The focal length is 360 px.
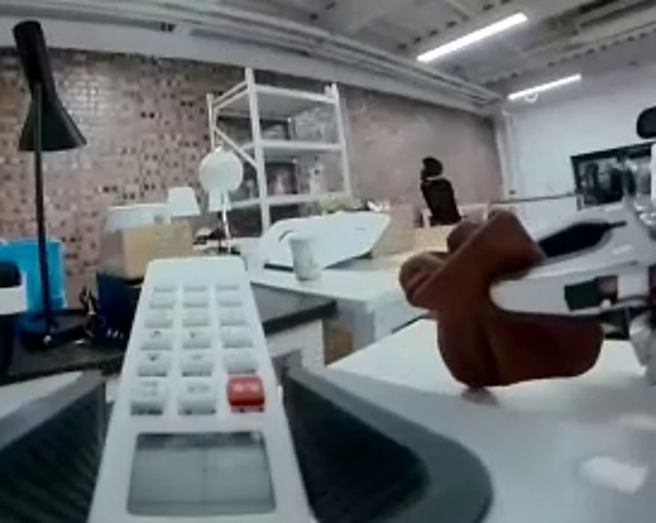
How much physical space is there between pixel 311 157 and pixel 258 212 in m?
0.752

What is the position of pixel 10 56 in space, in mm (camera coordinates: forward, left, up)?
(1620, 2141, 1450)

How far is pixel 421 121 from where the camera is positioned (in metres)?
5.191

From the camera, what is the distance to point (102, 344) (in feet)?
1.434

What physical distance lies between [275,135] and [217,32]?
1.132 meters

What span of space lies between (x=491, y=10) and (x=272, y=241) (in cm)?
436.1

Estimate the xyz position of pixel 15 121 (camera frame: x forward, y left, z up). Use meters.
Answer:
(1.714, 2.063, 0.933)

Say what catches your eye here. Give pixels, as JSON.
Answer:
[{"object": "remote control", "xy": [193, 406]}]

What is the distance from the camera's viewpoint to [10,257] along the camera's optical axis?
51.2 cm

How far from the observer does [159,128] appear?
251.5 centimetres

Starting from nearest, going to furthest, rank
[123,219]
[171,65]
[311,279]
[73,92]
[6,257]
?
[6,257], [311,279], [123,219], [73,92], [171,65]

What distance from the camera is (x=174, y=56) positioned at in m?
2.562

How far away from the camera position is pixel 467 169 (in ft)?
19.914

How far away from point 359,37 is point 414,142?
1.658 metres

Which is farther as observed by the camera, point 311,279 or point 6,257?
point 311,279

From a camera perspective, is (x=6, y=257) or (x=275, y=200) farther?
(x=275, y=200)

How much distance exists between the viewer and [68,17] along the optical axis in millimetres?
1873

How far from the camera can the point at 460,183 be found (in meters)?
5.898
